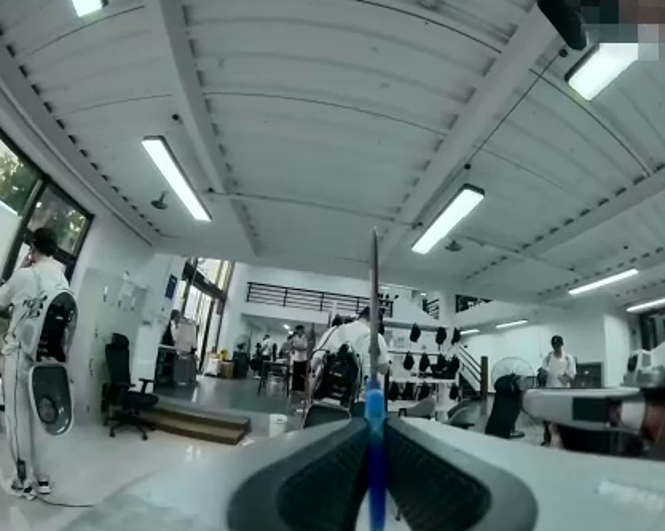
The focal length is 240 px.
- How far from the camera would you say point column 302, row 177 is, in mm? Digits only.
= 2267
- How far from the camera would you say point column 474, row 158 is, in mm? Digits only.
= 1671
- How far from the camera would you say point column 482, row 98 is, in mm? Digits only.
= 1143
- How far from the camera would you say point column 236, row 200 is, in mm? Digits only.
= 2609
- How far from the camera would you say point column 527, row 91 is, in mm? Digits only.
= 1042
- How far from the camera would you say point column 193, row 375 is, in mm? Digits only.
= 4226
